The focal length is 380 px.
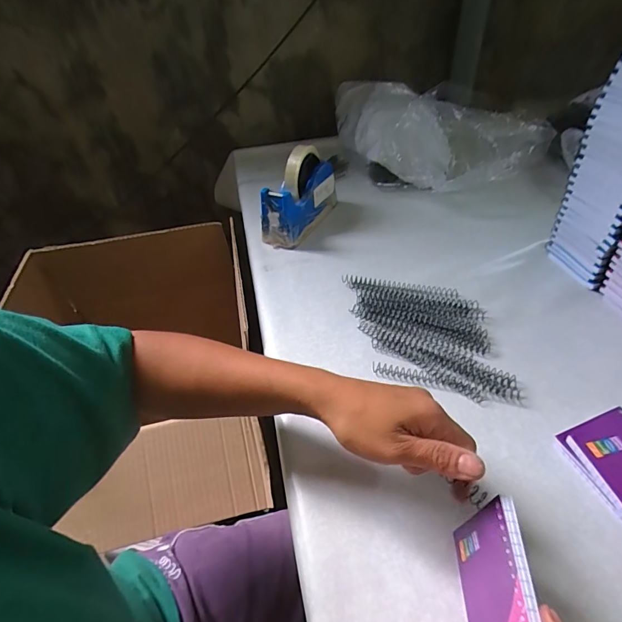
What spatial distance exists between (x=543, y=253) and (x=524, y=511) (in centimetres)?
37.7

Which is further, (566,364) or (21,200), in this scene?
(21,200)

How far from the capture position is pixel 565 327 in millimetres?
455

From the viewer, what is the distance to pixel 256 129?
1002 mm

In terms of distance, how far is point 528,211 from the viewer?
2.037 ft

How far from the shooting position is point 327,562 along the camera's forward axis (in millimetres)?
293

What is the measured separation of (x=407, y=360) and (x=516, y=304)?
17.0 cm

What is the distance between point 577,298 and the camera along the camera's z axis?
489 millimetres

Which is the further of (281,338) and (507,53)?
(507,53)

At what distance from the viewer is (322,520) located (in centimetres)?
31.5

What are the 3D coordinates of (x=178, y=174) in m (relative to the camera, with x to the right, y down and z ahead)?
(-0.326, -0.334, 0.928)

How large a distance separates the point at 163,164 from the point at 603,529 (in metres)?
0.961

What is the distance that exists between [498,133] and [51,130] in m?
0.950

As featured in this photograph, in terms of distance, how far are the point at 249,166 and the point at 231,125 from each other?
5.63 inches

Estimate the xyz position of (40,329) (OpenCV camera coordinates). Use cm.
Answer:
(-18.2, 1.2, 25.5)

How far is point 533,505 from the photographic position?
31.7cm

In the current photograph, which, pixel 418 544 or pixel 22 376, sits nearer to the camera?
pixel 22 376

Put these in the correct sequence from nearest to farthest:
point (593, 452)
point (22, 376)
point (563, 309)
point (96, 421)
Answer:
point (22, 376) < point (96, 421) < point (593, 452) < point (563, 309)

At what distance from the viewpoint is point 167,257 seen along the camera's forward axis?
653mm

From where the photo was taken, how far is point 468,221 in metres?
0.614

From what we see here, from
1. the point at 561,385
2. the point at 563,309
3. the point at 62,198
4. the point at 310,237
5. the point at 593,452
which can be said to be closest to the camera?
the point at 593,452

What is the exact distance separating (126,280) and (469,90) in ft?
3.044

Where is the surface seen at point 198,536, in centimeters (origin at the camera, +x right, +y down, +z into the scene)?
(-13.1, 26.2, 44.7)
